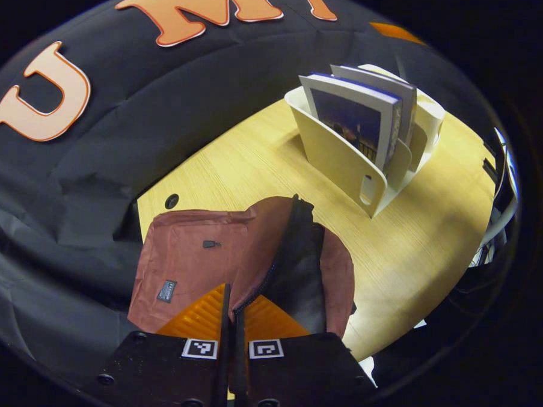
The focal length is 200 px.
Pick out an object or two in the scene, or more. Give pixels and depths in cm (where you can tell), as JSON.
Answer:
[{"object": "table", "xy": [421, 231]}, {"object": "cream bookshelf", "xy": [337, 162], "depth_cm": 33.7}, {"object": "maroon schoolbag", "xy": [199, 261], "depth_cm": 32.4}]

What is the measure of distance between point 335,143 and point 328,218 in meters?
0.17

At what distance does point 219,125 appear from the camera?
552 millimetres

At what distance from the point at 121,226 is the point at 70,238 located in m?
0.20

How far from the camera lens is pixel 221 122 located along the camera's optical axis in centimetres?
54.8

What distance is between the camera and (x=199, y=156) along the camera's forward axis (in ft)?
1.93

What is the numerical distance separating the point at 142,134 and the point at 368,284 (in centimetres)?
65.3

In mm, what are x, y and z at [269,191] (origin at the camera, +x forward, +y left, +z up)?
(451, 4, 32)

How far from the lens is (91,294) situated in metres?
0.36

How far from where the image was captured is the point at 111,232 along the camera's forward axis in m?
0.45

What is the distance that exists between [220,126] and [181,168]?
20.4 cm

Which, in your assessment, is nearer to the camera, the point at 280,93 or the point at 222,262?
the point at 222,262

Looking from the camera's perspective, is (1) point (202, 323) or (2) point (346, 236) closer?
(1) point (202, 323)

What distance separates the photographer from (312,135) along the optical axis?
343 mm

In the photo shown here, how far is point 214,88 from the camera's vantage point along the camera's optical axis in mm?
428

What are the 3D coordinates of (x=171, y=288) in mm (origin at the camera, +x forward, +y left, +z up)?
(291, 179, -184)

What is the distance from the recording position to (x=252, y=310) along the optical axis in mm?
98
